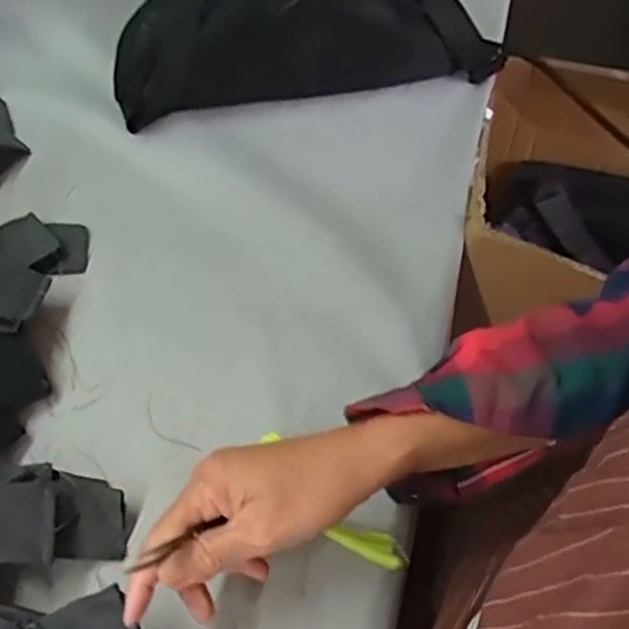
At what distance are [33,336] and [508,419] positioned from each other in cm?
31.7

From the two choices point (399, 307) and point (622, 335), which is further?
point (399, 307)

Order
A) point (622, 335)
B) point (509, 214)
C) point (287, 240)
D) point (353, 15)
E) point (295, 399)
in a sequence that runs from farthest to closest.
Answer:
point (509, 214) → point (353, 15) → point (287, 240) → point (295, 399) → point (622, 335)

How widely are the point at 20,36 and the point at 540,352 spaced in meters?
0.520

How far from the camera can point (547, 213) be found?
3.413ft

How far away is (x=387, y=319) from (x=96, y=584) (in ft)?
0.853

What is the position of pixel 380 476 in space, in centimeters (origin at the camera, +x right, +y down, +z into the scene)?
(3.1, 7.8, 34.7)

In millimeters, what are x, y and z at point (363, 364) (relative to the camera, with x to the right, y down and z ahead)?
(32, 35, 493)

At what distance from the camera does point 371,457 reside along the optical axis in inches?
13.68

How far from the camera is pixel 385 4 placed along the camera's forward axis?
59.2 centimetres

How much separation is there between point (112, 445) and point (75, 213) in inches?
7.38

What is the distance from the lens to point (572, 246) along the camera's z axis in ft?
3.411

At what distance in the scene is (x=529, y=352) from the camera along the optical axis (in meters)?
0.378

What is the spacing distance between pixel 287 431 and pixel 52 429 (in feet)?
0.506

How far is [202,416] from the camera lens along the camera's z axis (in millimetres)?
472

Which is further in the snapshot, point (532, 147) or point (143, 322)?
point (532, 147)

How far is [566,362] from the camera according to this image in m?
0.374

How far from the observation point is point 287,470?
1.128 ft

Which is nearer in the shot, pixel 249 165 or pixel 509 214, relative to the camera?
pixel 249 165

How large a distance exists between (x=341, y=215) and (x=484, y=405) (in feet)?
0.751

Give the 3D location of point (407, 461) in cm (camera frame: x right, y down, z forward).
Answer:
(4.4, 7.2, 35.2)

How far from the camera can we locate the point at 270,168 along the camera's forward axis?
566 millimetres

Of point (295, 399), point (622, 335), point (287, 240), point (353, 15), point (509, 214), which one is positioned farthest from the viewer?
point (509, 214)
